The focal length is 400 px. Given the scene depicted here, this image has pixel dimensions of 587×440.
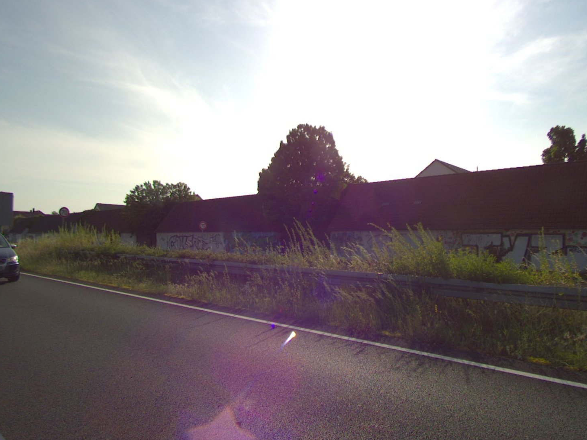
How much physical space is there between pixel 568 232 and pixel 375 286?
20.0m

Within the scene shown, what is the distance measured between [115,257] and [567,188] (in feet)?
80.3

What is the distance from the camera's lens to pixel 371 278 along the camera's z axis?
7817 millimetres

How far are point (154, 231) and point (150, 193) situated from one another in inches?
259

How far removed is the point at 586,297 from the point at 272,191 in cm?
2922

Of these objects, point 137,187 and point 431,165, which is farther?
point 137,187

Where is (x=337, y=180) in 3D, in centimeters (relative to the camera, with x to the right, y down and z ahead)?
(378, -331, 3433)

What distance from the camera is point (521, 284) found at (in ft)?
19.6

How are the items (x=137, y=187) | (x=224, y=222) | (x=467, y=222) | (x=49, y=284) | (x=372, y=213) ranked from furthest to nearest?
1. (x=137, y=187)
2. (x=224, y=222)
3. (x=372, y=213)
4. (x=467, y=222)
5. (x=49, y=284)

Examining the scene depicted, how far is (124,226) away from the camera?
63.1m

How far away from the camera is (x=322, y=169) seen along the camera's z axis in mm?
33647

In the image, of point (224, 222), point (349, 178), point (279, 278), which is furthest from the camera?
point (224, 222)

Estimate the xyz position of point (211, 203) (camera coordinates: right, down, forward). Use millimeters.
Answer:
(-10255, -2045, 50568)

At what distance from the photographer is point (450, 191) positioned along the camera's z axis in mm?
28626

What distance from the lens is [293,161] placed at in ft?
109

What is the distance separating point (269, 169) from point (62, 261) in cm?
2033

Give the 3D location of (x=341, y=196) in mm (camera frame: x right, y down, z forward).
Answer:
(4316, -2099, 36387)

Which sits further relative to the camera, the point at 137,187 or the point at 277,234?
the point at 137,187

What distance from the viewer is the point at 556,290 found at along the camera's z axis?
5672 mm

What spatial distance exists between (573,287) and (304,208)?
87.6 feet

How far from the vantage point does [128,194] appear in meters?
56.3

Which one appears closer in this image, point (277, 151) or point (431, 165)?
point (277, 151)

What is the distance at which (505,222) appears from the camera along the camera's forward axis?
79.4ft
